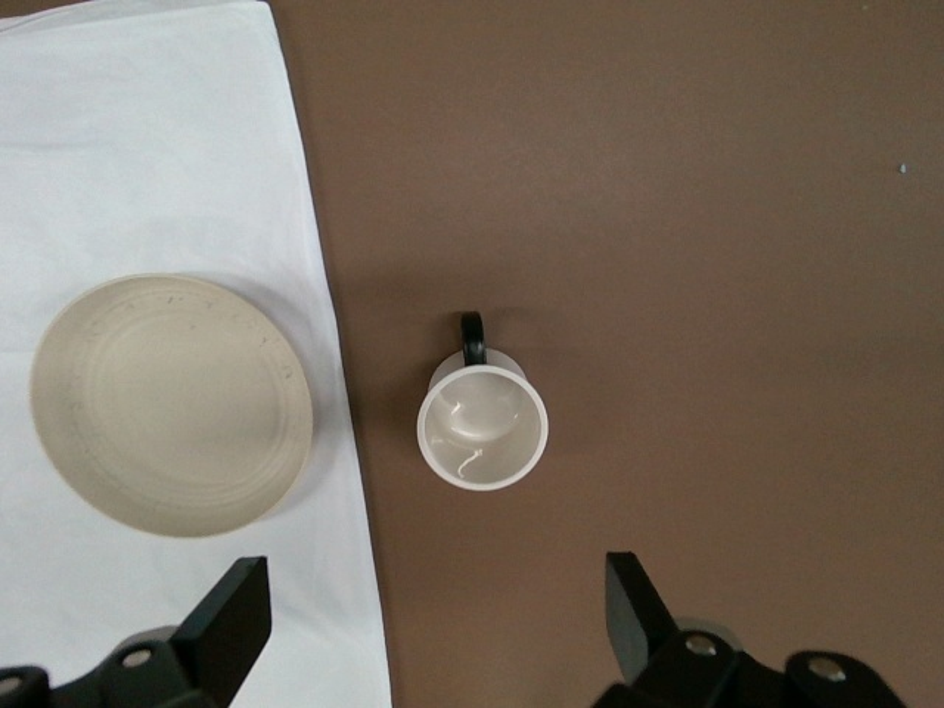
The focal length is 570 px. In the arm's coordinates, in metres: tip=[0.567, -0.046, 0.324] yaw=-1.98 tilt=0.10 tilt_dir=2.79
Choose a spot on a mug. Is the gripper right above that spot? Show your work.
Mug: pixel (483, 416)
Where the gripper would land: (456, 344)
Offset right in the image ≈ 0.021 m
Offset up in the image ≈ -0.062 m
Image right, in the arm's axes = (cos(yaw), sin(yaw)) = (cos(-1.98), sin(-1.98)) = (-0.398, -0.917)
Image up, in the arm's axes = (-sin(yaw), cos(yaw)) = (0.917, -0.398)
Move = offset right · image right + offset up · image up = 0.021 · (-0.398, -0.917) + (-0.062) · (0.917, -0.398) = (-0.065, 0.005) m
Goal = tip + move = (0.567, -0.046) + (-0.065, 0.005) = (0.502, -0.041) m
Distance to move = √((-0.065)² + 0.005²) = 0.065 m
Lined up (within 0.02 m)? 0.065 ≥ 0.02, so no
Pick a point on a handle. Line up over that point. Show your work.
Handle: pixel (474, 335)
Where the gripper would land: (456, 344)
Offset right in the image ≈ 0.014 m
Offset up in the image ≈ 0.015 m
Image right, in the arm's axes = (cos(yaw), sin(yaw)) = (cos(-1.98), sin(-1.98)) = (-0.398, -0.917)
Image up, in the arm's axes = (-sin(yaw), cos(yaw)) = (0.917, -0.398)
Move = offset right · image right + offset up · image up = 0.014 · (-0.398, -0.917) + 0.015 · (0.917, -0.398) = (0.008, -0.019) m
Goal = tip + move = (0.567, -0.046) + (0.008, -0.019) = (0.575, -0.065) m
Distance to move = √(0.008² + (-0.019)²) = 0.021 m
Lined up to begin with (within 0.02 m)? 0.021 ≥ 0.02, so no
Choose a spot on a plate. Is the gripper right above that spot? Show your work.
Plate: pixel (168, 390)
Where the gripper would land: (456, 344)
Offset right in the image ≈ -0.244 m
Offset up in the image ≈ -0.034 m
Image right, in the arm's axes = (cos(yaw), sin(yaw)) = (cos(-1.98), sin(-1.98)) = (-0.398, -0.917)
Image up, in the arm's axes = (-sin(yaw), cos(yaw)) = (0.917, -0.398)
Move = offset right · image right + offset up · image up = -0.244 · (-0.398, -0.917) + (-0.034) · (0.917, -0.398) = (0.066, 0.237) m
Goal = tip + move = (0.567, -0.046) + (0.066, 0.237) = (0.633, 0.191) m
Distance to move = √(0.066² + 0.237²) = 0.246 m
Lined up (within 0.02 m)? 0.246 ≥ 0.02, so no
